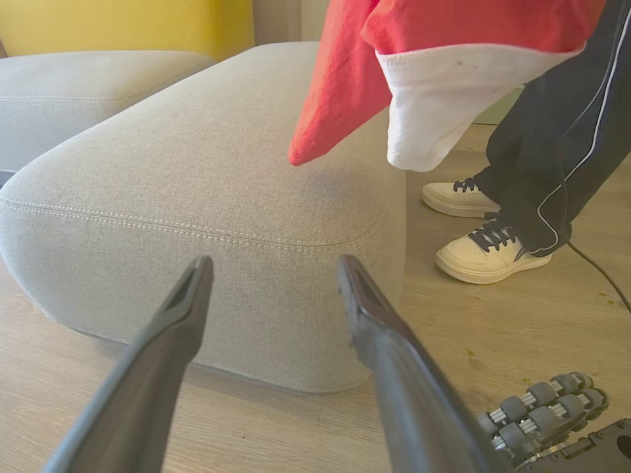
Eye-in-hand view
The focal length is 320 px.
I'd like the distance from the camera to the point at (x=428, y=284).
Approximately 29.9 in.
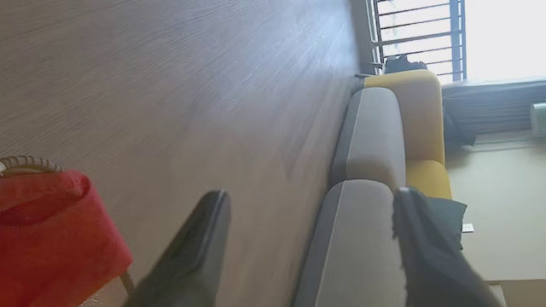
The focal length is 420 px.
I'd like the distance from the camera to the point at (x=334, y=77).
Approximately 96.2 in.
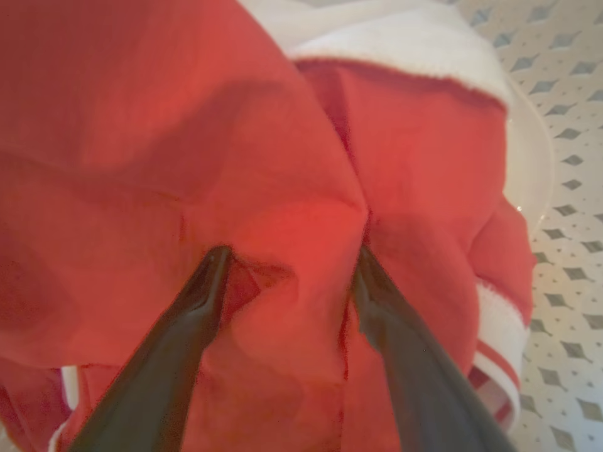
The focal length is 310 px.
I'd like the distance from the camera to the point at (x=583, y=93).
Approximately 6.4 in.
